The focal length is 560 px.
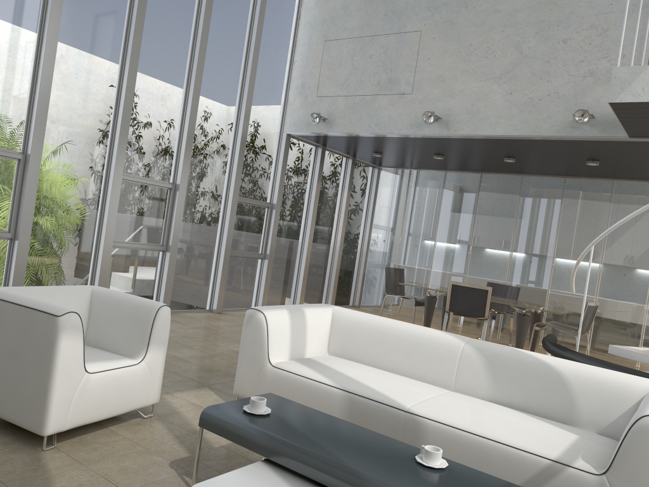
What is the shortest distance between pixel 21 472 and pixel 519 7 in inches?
256

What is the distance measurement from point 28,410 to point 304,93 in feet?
20.7

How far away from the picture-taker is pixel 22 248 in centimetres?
545

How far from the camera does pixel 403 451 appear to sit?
2.41 metres

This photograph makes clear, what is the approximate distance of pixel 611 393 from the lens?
124 inches

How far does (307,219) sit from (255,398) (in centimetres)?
659

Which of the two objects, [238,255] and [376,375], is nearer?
[376,375]

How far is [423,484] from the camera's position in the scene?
2.09 m

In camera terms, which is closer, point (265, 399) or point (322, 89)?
point (265, 399)

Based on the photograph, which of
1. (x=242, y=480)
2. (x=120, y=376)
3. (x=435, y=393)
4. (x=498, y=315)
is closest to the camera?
(x=242, y=480)

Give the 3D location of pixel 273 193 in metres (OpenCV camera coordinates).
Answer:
(-0.76, -0.74, 8.41)

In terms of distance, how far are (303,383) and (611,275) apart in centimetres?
639

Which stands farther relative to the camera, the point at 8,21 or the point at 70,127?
the point at 70,127

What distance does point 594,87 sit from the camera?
5935mm

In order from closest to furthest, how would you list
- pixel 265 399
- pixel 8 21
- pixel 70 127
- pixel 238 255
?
pixel 265 399 → pixel 8 21 → pixel 70 127 → pixel 238 255

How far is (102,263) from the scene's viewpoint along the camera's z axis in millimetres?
6171

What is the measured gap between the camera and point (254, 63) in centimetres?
765

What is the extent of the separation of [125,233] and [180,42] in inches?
94.4

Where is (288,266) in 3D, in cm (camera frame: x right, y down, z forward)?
(-58, 36, 896)

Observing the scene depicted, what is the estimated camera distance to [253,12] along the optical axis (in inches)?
301

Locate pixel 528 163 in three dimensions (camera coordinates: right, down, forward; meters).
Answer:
(2.90, -1.14, 7.97)

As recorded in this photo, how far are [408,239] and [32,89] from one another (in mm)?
6534

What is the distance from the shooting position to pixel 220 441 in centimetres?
322
